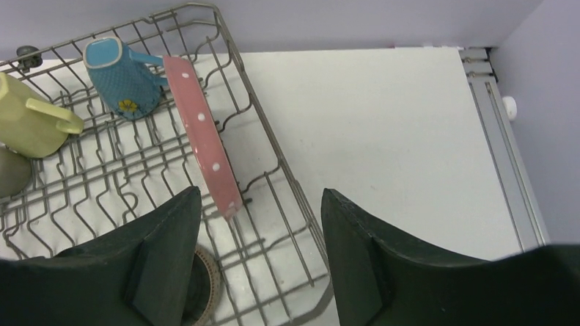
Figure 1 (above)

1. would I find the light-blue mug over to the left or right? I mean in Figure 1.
Left
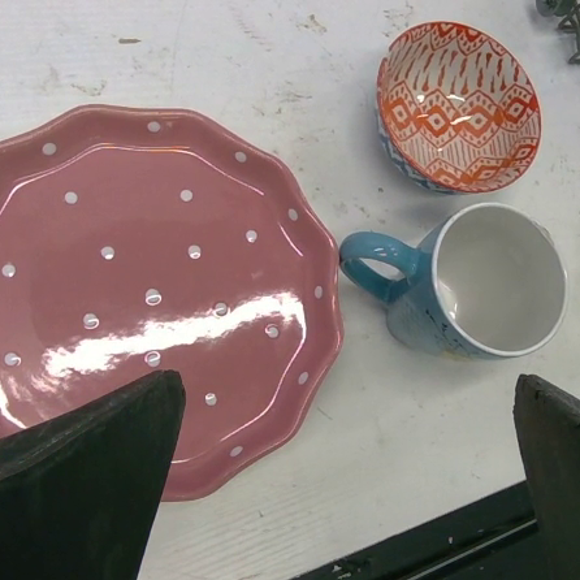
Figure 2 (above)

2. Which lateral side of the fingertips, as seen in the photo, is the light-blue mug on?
Right
